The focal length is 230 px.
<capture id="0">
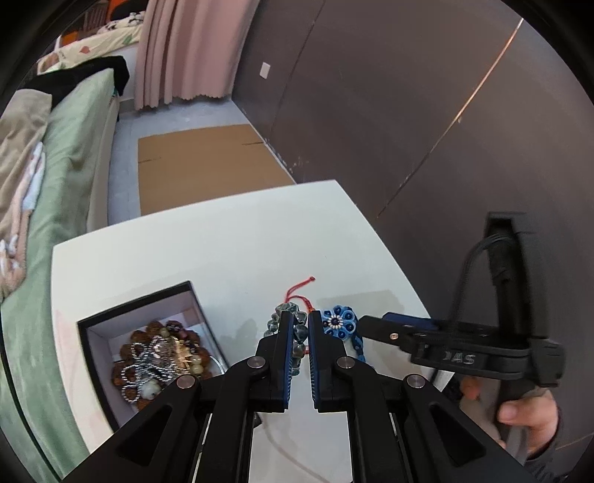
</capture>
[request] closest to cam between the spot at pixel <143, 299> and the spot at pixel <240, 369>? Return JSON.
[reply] {"result": "spot at pixel <240, 369>"}
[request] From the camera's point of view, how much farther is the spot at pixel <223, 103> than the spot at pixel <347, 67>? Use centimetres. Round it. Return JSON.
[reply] {"result_cm": 71}
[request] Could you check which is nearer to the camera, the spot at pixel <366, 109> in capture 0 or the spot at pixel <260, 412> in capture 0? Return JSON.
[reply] {"result": "spot at pixel <260, 412> in capture 0"}
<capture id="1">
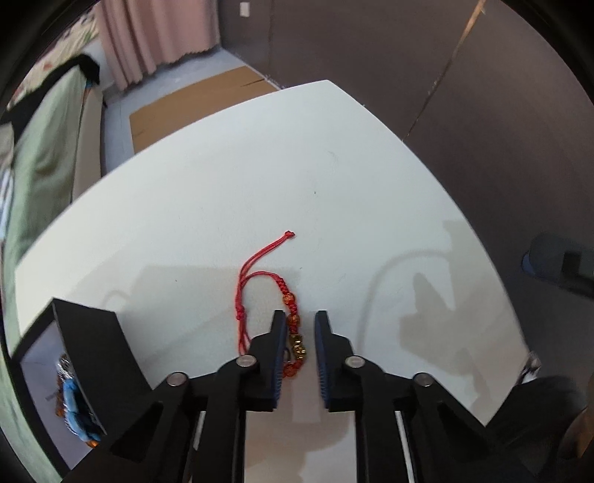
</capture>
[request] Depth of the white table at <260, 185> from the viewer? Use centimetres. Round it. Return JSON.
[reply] {"result_cm": 15}
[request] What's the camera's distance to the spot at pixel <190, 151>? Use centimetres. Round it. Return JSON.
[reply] {"result_cm": 16}
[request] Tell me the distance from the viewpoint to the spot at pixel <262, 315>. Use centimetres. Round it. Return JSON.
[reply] {"result_cm": 13}
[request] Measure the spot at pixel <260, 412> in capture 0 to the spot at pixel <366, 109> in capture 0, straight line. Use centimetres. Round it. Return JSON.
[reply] {"result_cm": 80}
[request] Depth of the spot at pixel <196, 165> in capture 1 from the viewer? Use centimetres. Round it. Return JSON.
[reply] {"result_cm": 15}
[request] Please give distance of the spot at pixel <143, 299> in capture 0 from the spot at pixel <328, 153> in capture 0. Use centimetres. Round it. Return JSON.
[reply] {"result_cm": 84}
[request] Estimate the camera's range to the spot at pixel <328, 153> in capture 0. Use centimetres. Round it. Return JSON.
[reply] {"result_cm": 81}
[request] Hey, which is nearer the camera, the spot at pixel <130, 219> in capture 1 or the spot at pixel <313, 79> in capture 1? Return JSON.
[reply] {"result": "spot at pixel <130, 219> in capture 1"}
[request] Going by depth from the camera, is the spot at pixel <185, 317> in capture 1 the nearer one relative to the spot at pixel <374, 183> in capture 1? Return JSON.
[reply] {"result": true}
